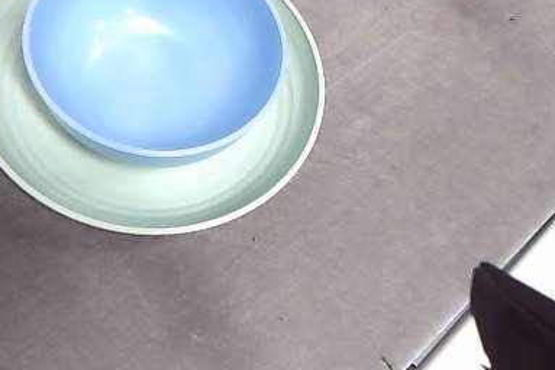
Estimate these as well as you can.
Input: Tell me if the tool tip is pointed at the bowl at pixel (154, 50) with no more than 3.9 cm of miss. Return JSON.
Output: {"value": false}
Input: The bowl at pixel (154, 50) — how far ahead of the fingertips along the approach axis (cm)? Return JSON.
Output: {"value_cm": 28.2}
